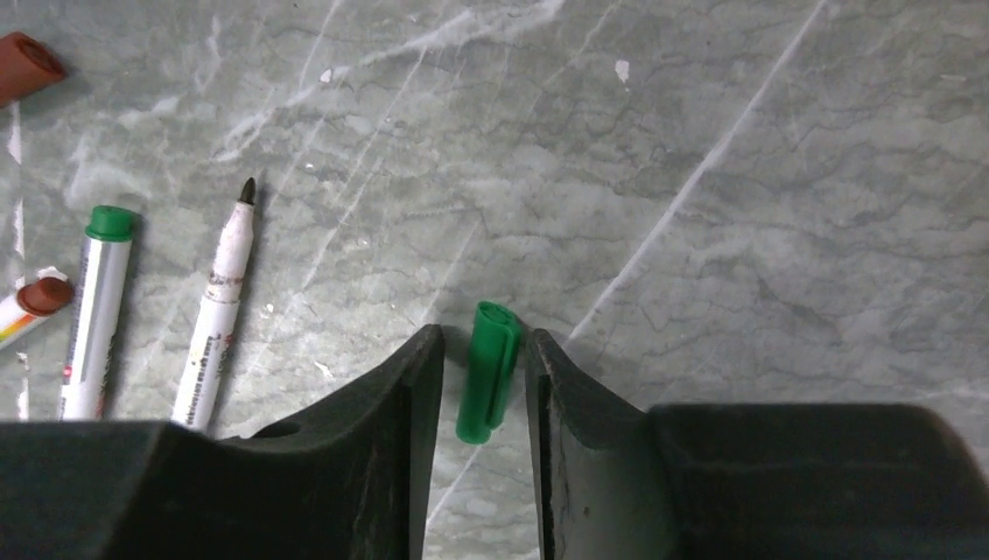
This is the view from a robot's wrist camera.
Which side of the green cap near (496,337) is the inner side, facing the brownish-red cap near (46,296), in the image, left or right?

left

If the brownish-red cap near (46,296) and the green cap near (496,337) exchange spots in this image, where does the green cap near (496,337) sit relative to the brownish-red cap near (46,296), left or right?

left

